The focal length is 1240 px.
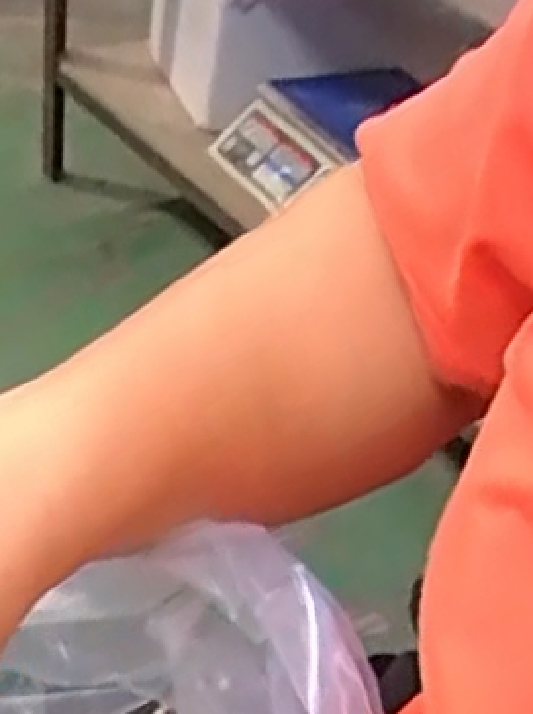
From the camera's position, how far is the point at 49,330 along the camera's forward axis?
166.9 centimetres

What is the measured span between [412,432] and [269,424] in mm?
62

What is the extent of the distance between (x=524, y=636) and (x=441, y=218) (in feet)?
0.409

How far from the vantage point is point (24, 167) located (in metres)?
1.880

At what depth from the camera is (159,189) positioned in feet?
6.602

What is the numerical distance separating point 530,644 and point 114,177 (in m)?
1.794

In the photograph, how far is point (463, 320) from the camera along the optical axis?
332 millimetres

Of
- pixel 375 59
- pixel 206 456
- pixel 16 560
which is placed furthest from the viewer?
pixel 375 59

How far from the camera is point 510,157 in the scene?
291mm

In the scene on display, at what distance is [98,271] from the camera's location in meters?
1.737

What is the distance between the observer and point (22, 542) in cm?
27.0

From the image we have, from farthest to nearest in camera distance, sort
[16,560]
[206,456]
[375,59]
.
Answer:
[375,59]
[206,456]
[16,560]

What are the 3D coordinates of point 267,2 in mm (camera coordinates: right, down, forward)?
(-2, -432, 1549)

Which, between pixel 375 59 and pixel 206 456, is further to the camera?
pixel 375 59

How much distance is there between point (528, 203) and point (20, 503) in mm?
134

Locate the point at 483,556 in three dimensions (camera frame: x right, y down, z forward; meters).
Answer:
(0.042, 0.040, 0.249)

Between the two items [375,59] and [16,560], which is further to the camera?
[375,59]

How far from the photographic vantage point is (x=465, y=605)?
0.249 m

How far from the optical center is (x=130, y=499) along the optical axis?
29.9 cm

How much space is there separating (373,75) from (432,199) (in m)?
1.333

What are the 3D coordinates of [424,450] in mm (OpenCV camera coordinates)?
(48, 29, 389)

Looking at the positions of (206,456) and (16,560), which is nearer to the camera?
(16,560)

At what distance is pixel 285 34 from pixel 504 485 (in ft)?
4.569
